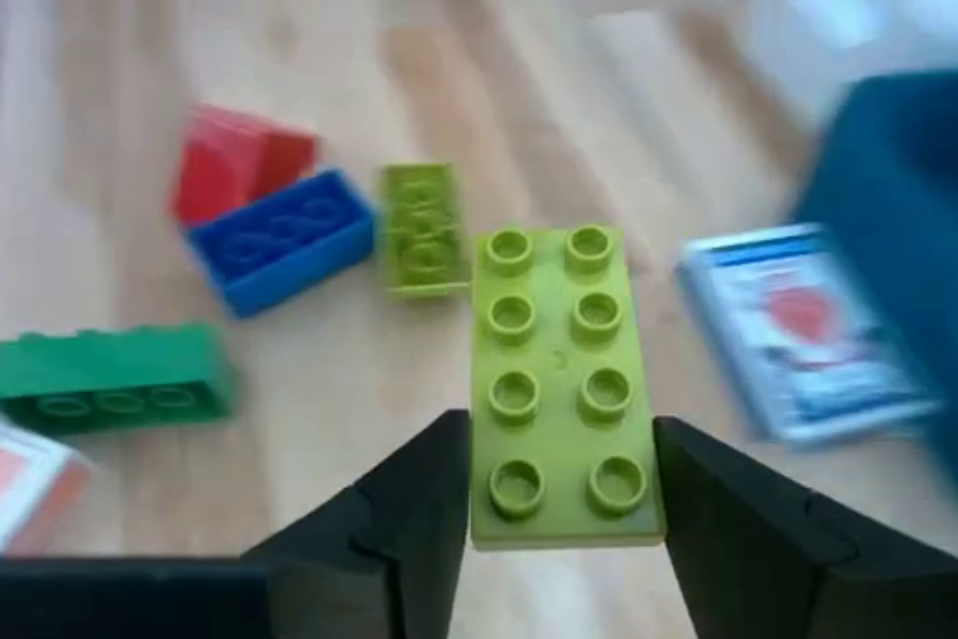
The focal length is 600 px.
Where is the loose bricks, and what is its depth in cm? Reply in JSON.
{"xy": [266, 233], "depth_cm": 23.0}
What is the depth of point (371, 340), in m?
0.232
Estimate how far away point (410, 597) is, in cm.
6.6
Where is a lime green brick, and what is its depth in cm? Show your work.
Location: (560, 385)
Opposite edges: (473, 389), (647, 385)
Span in the image = sqrt((647 - 473)**2 + (389 - 385)**2) = 174 px
Physical span ~ 3.2 cm
Distance from the camera = focal length * physical span / span in the image = 600 * 3.2 / 174 = 11.0 cm
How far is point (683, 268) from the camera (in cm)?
25.8
